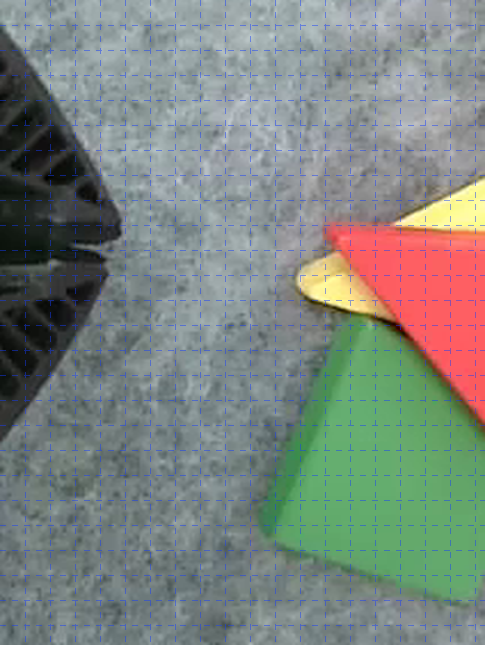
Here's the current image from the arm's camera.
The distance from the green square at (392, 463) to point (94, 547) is 5 centimetres.
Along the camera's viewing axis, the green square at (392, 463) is 16 centimetres out.
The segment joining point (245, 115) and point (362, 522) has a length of 6 centimetres.
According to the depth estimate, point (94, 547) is 16 centimetres from the camera.
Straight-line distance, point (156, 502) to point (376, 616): 4 centimetres.
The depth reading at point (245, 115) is 15 centimetres.
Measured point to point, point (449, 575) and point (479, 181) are 6 centimetres apart.
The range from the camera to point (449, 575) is 16 centimetres.
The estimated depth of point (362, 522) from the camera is 16 centimetres.
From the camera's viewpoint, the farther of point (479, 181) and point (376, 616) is point (376, 616).
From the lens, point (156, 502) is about 16 centimetres away.
